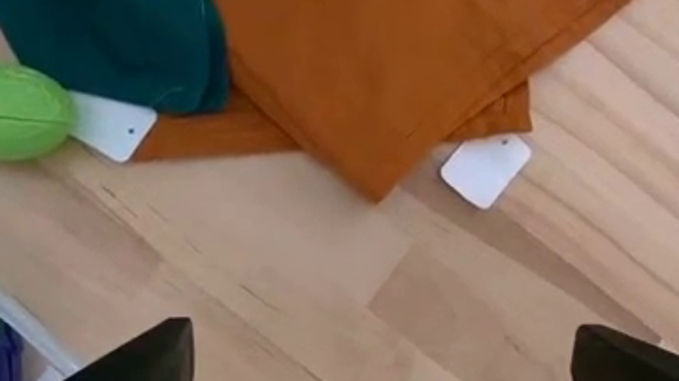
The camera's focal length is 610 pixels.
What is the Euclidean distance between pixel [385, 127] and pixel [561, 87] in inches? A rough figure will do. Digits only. 5
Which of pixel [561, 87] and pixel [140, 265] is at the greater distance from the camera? pixel [561, 87]
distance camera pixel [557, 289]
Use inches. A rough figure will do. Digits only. 14
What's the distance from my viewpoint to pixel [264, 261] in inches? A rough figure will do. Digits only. 13
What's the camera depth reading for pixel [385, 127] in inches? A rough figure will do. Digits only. 13
